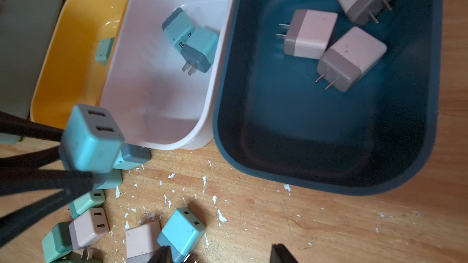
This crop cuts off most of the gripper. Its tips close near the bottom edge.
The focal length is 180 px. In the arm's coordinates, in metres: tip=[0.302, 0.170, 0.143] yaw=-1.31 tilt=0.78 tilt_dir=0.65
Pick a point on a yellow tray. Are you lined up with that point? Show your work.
Yellow tray: pixel (71, 79)
Where the gripper would land, going straight down: (260, 224)
Gap right in the picture ≈ -0.342 m
Gap up in the picture ≈ 0.230 m
Picture right, in the arm's axes = (cos(yaw), sin(yaw)) = (cos(-1.31), sin(-1.31)) = (0.258, -0.966)
Picture up, in the arm's axes = (-sin(yaw), cos(yaw)) = (0.966, 0.258)
Move = gap right * picture right + gap up * picture up = -0.342 * (0.258, -0.966) + 0.230 * (0.966, 0.258) = (0.134, 0.390) m
Target = tip + move = (0.302, 0.170) + (0.134, 0.390) = (0.436, 0.560) m
Length of the move = sqrt(0.134^2 + 0.390^2) = 0.412 m
Lined up (within 0.02 m)? 0.412 >= 0.02, so no
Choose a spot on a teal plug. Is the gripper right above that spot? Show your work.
Teal plug: pixel (177, 28)
Where the gripper would land, going straight down: (260, 224)
Gap right in the picture ≈ -0.105 m
Gap up in the picture ≈ 0.256 m
Picture right, in the arm's axes = (cos(yaw), sin(yaw)) = (cos(-1.31), sin(-1.31)) = (0.258, -0.966)
Picture up, in the arm's axes = (-sin(yaw), cos(yaw)) = (0.966, 0.258)
Move = gap right * picture right + gap up * picture up = -0.105 * (0.258, -0.966) + 0.256 * (0.966, 0.258) = (0.220, 0.167) m
Target = tip + move = (0.302, 0.170) + (0.220, 0.167) = (0.522, 0.337) m
Length of the move = sqrt(0.220^2 + 0.167^2) = 0.276 m
Lined up (within 0.02 m)? 0.276 >= 0.02, so no
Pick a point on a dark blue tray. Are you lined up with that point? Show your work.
Dark blue tray: pixel (351, 143)
Where the gripper would land, going straight down: (260, 224)
Gap right in the picture ≈ 0.099 m
Gap up in the picture ≈ 0.081 m
Picture right, in the arm's axes = (cos(yaw), sin(yaw)) = (cos(-1.31), sin(-1.31)) = (0.258, -0.966)
Picture up, in the arm's axes = (-sin(yaw), cos(yaw)) = (0.966, 0.258)
Move = gap right * picture right + gap up * picture up = 0.099 * (0.258, -0.966) + 0.081 * (0.966, 0.258) = (0.104, -0.075) m
Target = tip + move = (0.302, 0.170) + (0.104, -0.075) = (0.406, 0.095) m
Length of the move = sqrt(0.104^2 + (-0.075)^2) = 0.128 m
Lined up (within 0.02 m)? 0.128 >= 0.02, so no
